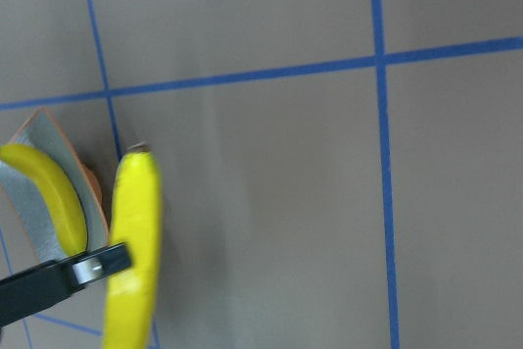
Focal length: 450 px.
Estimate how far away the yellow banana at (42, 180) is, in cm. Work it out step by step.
Actual size: about 17.2 cm
Edge pixels: (17, 144), (86, 244)
Size in the image = sqrt((86 - 17)^2 + (244 - 144)^2) = 121 px
Depth = focal length * actual size / size in the image = 450 * 17.2 / 121 = 64.0 cm
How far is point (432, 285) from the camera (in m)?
0.460
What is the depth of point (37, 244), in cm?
69.7
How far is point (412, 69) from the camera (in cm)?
41.4
